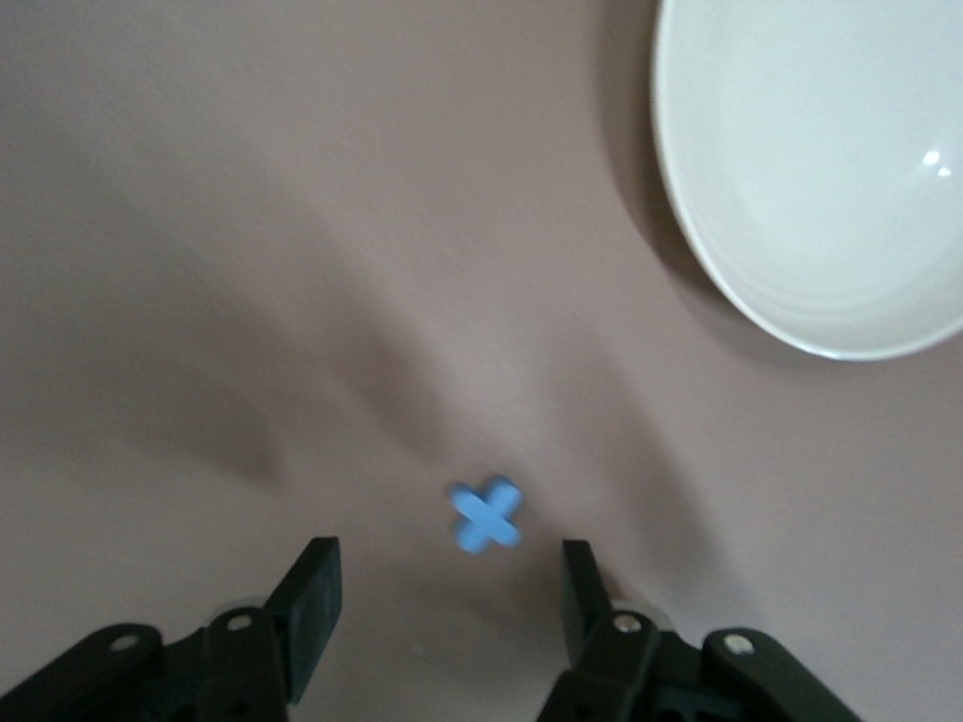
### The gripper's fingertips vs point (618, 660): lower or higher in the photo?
higher

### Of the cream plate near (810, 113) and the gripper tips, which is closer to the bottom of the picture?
the gripper tips

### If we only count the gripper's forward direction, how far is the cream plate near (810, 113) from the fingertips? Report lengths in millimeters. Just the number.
73

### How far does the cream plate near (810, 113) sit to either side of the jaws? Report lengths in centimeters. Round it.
right 14

